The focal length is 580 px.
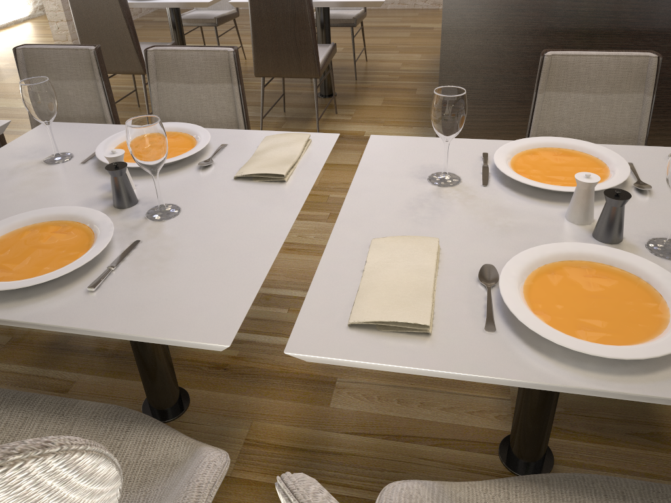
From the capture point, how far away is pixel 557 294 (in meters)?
1.02

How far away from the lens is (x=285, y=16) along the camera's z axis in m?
3.26

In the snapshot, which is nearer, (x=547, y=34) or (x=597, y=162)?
(x=597, y=162)

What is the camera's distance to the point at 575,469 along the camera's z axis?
160cm

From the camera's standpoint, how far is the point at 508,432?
67.4 inches

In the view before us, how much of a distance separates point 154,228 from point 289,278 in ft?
3.74

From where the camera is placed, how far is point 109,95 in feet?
7.50

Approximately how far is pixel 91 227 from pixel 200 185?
30 cm

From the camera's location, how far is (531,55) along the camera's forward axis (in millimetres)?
2887

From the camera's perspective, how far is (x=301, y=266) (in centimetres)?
249

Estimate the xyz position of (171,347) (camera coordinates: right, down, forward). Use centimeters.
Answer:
(-59, 43, 209)

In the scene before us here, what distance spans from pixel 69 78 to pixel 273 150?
3.75 ft

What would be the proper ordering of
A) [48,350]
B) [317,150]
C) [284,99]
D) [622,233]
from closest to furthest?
[622,233] < [317,150] < [48,350] < [284,99]

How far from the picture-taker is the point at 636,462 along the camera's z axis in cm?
161

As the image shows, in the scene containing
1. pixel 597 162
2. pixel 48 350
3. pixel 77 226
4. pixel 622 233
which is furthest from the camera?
pixel 48 350

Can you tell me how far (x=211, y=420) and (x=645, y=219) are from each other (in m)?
1.33

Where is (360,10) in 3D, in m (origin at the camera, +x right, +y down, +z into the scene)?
(0.20, -1.81, 4.83)

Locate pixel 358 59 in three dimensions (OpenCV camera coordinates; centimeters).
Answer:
(20, -150, 521)

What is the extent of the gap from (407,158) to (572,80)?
28.5 inches

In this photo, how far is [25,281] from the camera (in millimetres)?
1101

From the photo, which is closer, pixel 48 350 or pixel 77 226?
pixel 77 226

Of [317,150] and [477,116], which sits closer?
[317,150]

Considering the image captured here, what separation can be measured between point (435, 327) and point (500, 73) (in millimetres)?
2294
